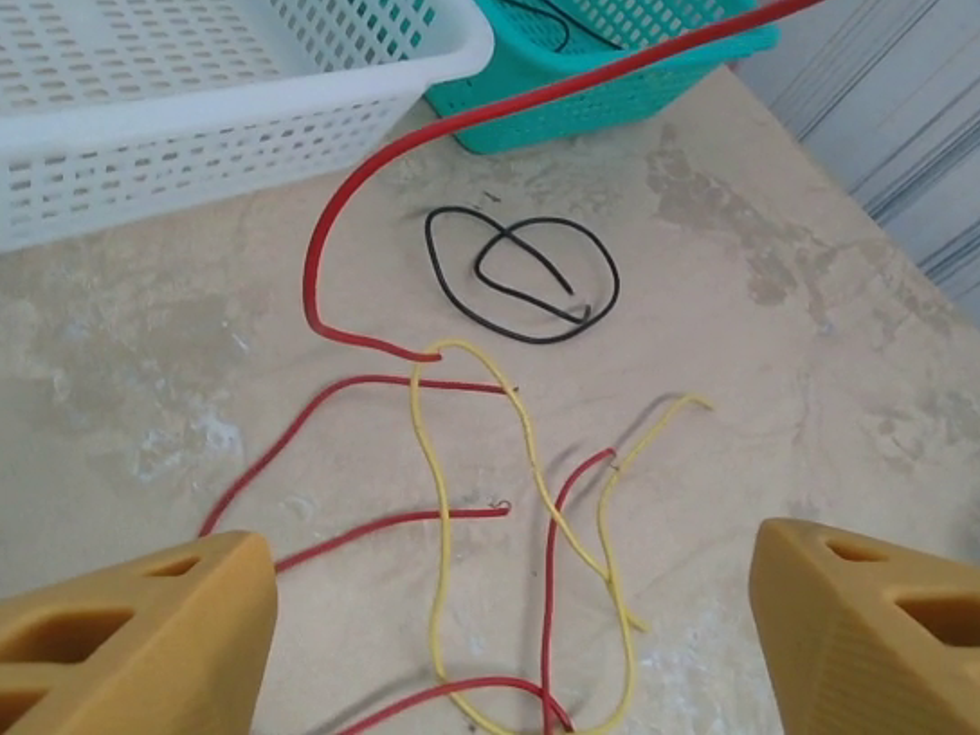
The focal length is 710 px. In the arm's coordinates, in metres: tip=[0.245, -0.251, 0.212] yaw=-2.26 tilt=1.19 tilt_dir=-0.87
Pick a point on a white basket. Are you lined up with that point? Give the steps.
White basket: at (161, 40)
Where the gripper would land if lowered straight down: below the image
Error right in the image ≈ -0.130 m
Error up in the image ≈ 0.319 m
Image right, in the arm's axes = (cos(yaw), sin(yaw)) = (cos(-2.26), sin(-2.26)) = (-0.636, -0.772)
Image up, in the arm's axes = (-sin(yaw), cos(yaw)) = (0.772, -0.636)
Move = error right × image right + error up × image up = -0.130 × (-0.636, -0.772) + 0.319 × (0.772, -0.636) = (0.329, -0.103) m
Target = tip + move = (0.245, -0.251) + (0.329, -0.103) = (0.574, -0.354) m
Distance to move = √(0.329² + (-0.103)²) = 0.345 m
Lined up (within 0.02 m)? 0.345 ≥ 0.02, so no
